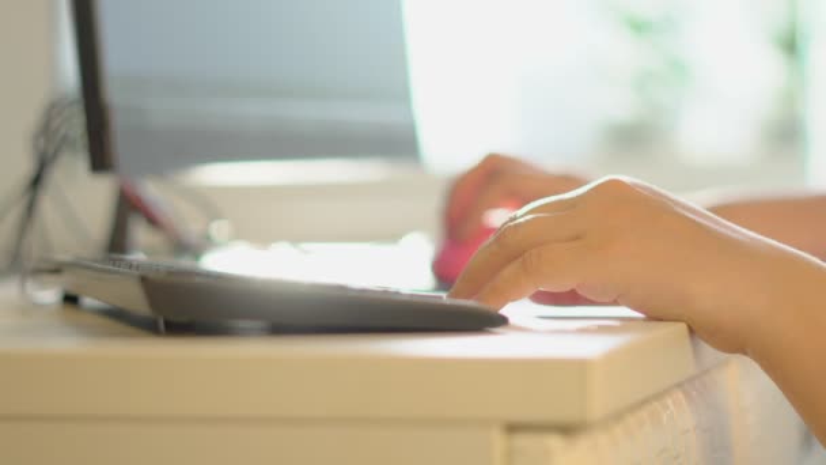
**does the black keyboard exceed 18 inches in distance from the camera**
yep

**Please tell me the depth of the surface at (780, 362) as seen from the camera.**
34.5 inches

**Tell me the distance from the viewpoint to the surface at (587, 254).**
34.3 inches

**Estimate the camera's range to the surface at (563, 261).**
34.4 inches

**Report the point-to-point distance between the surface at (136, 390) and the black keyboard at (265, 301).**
3.2 inches

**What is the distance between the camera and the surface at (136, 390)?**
30.7 inches

